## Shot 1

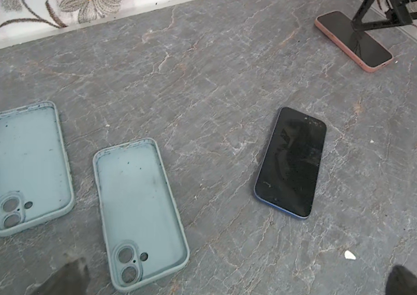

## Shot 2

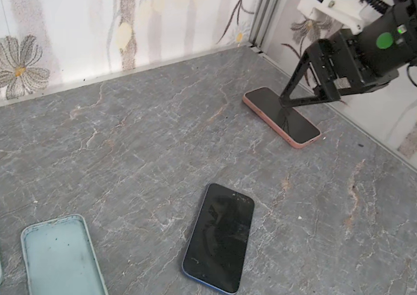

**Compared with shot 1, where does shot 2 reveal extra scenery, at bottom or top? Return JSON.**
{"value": "top"}

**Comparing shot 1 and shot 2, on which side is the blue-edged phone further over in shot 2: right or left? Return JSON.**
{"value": "left"}

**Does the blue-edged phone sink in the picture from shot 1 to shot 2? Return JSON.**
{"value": "yes"}

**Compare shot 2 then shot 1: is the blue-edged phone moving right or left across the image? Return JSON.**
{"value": "right"}

